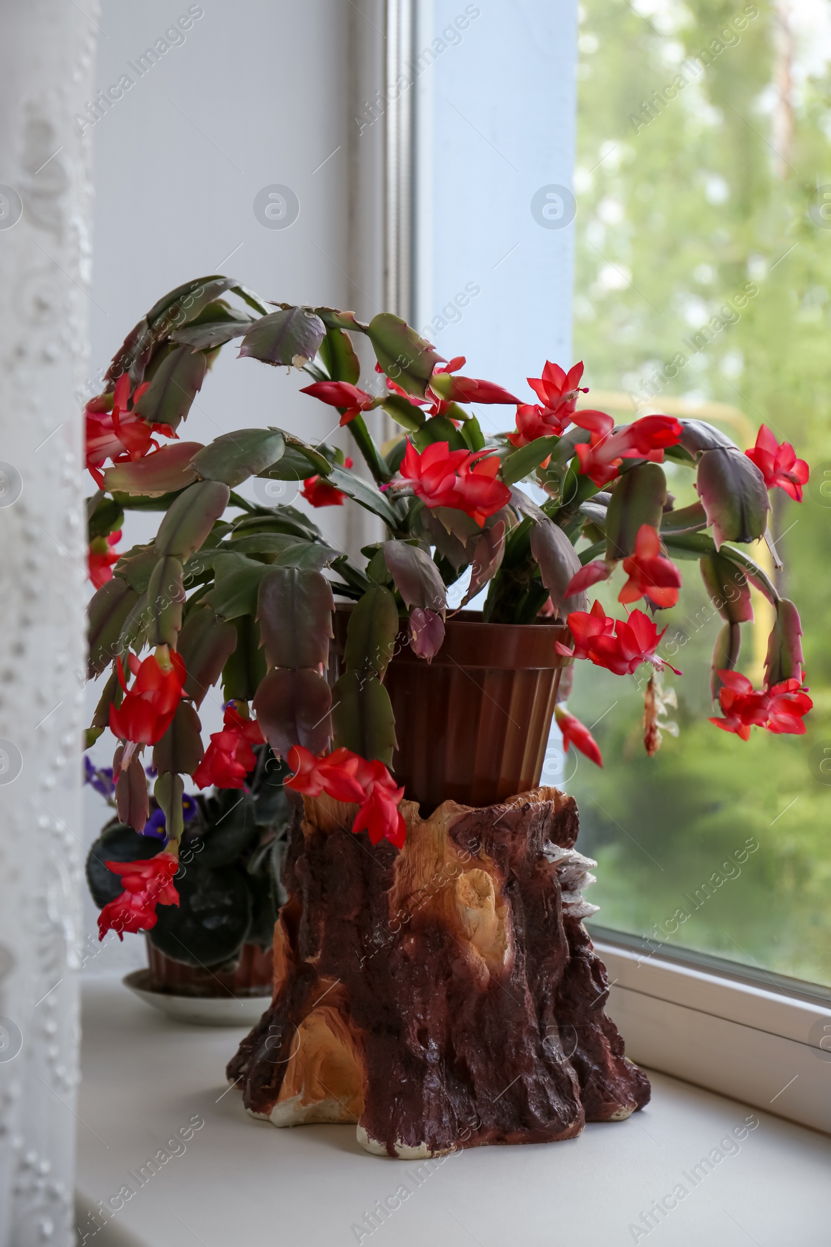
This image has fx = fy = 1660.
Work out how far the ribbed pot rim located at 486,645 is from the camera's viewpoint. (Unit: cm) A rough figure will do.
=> 79 centimeters
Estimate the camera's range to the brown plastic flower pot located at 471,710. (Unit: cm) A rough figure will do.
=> 80 centimeters
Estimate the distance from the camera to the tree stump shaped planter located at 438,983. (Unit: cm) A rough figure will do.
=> 79 centimeters
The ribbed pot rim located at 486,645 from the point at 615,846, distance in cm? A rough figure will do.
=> 29 centimeters
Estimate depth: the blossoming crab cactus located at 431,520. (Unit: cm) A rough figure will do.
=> 75 centimeters
